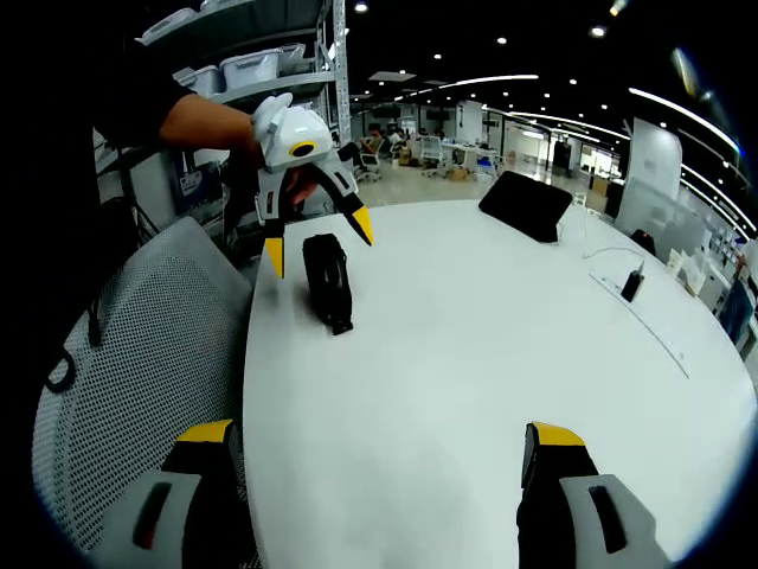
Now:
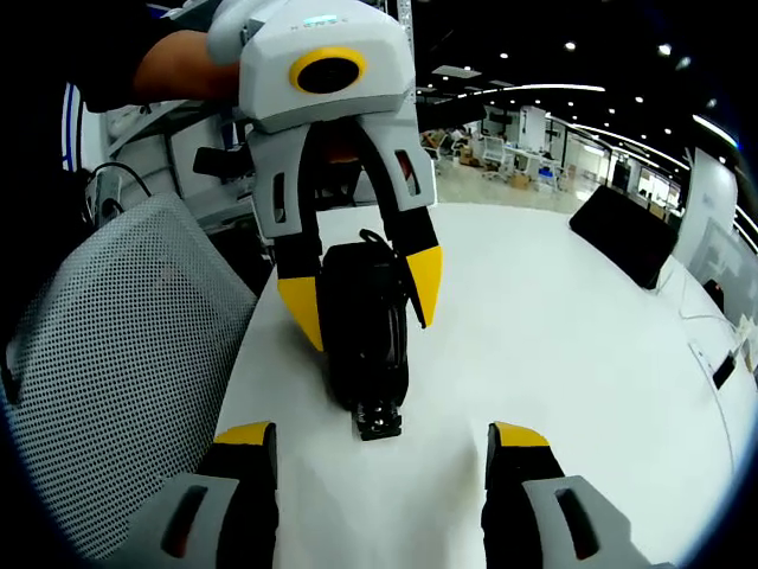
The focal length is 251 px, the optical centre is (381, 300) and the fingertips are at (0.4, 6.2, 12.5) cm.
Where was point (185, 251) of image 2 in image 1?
[205, 259]
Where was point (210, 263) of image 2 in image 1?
[221, 266]
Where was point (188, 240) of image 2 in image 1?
[206, 250]
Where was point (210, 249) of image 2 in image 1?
[220, 256]
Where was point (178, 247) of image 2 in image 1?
[200, 255]
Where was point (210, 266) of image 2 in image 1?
[221, 268]
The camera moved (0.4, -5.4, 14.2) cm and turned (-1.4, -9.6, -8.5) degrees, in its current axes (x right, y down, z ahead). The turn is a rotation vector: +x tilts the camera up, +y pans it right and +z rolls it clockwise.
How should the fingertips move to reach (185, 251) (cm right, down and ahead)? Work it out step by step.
In image 1: (205, 259)
Lens distortion: too large to triangulate
Estimated depth: about 18.9 cm
Right of the camera: about -19.4 cm
Down from the camera: about -4.8 cm
From the fingertips = (right, down, depth) - fingertips = (-19.4, -4.8, 18.9) - (0.4, 6.2, 12.5) = (-19.8, -11.0, 6.4) cm
Would closing now pinch that exact spot? no
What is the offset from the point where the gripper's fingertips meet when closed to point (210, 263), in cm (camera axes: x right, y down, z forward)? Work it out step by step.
In image 1: (221, 266)
Lens distortion: noticeable, but triangulation still works here
With the camera's turn undone = (221, 266) rotated by (1.4, 9.6, 8.5) degrees = (281, 244)
Parallax in x = 281 - 210 = 71 px
Pixels from centre = 281 - 381 = -100 px
Depth = (focal length * move right - pixels from centre * move ahead) / parallax = (251 * 0.4 - (-100) * 14.2) / 71 = (100.4 - (-1420)) / 71 = 1520.4 / 71 = 21.4 cm
Right of the camera: about -17.7 cm
Down from the camera: about -3.8 cm
From the fingertips = (right, down, depth) - fingertips = (-17.7, -3.8, 21.4) - (0.4, 6.2, 12.5) = (-18.1, -10.0, 8.9) cm
Would closing now pinch that exact spot? no
